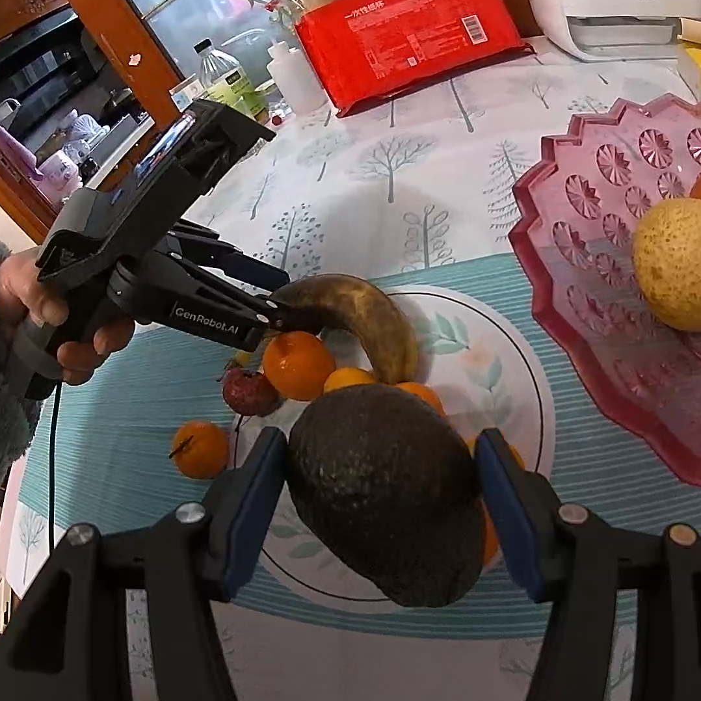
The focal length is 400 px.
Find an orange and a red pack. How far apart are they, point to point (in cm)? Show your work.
Orange: pixel (298, 363), depth ≈ 22.5 cm
Red pack: pixel (395, 34), depth ≈ 40.9 cm
Difference across the image ≈ 40.7 cm
Depth difference = 40.9 - 22.5 = 18.4 cm
Total distance = sqrt(difference across the image^2 + depth difference^2) = sqrt(40.7^2 + 18.4^2) = 44.7 cm
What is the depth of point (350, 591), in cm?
17.2
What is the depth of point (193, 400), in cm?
29.0
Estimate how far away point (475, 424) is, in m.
0.20
